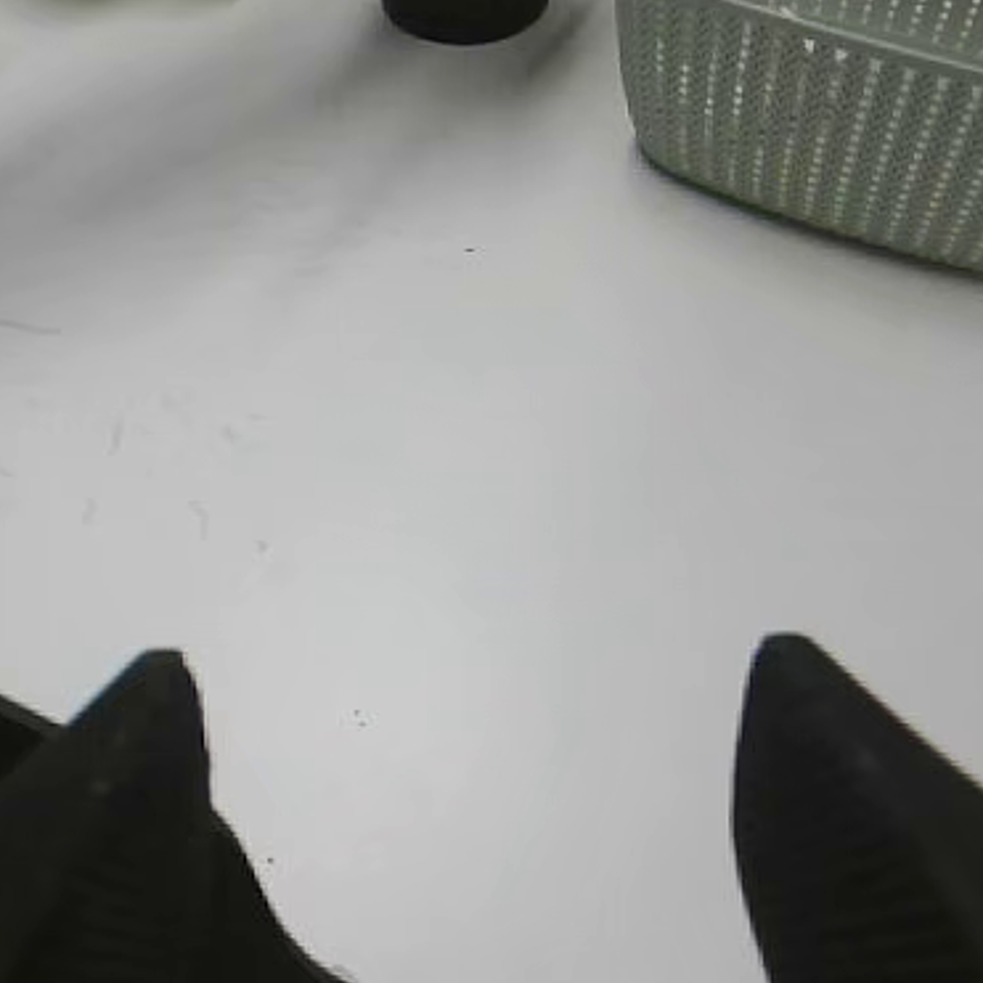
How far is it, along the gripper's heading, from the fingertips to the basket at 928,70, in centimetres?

32.6

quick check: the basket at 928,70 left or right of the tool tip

right

